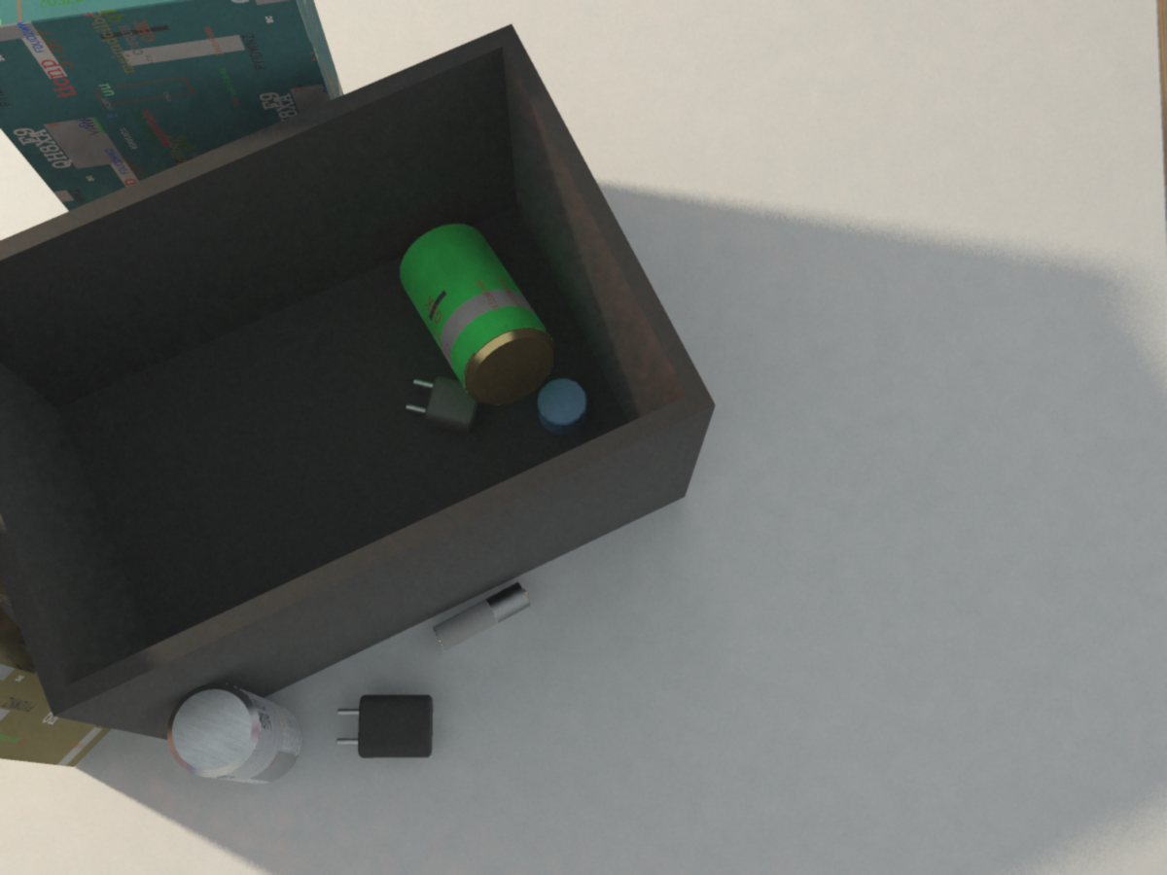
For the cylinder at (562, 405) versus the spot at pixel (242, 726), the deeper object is the cylinder at (562, 405).
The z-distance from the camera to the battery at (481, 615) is 926 mm.
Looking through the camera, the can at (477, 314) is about 899 mm away.
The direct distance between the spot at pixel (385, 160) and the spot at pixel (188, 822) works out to 446 mm.
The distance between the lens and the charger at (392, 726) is 902 mm.
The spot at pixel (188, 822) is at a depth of 907 mm.
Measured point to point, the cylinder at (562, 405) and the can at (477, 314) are 96 mm apart.
